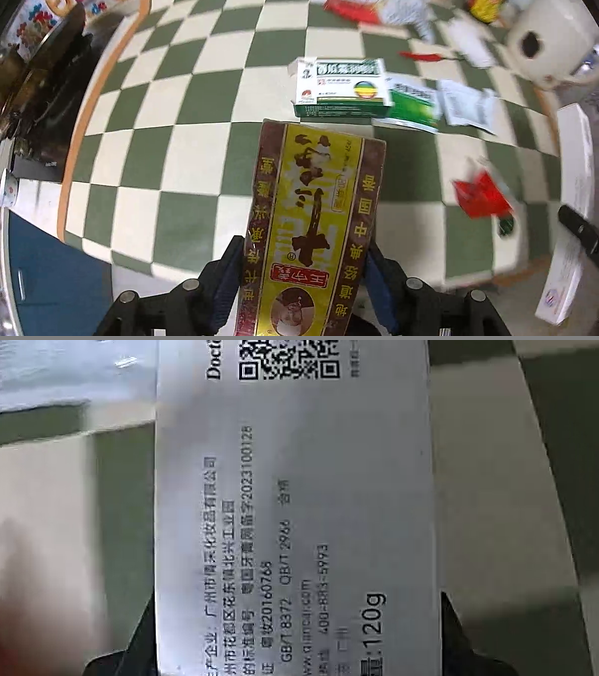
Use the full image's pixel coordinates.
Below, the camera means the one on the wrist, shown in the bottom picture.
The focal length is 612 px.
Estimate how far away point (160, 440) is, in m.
0.099
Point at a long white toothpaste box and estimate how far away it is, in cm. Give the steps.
Position in the image: (297, 471)
Edges: (154, 587), (438, 580)
Span in pixels = sqrt((438 - 154)^2 + (587 - 580)^2) = 284 px
True span ≈ 4.5 cm
Distance = focal length * true span / span in pixels = 612 * 4.5 / 284 = 9.7 cm
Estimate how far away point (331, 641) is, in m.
0.091
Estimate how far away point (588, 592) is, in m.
0.174
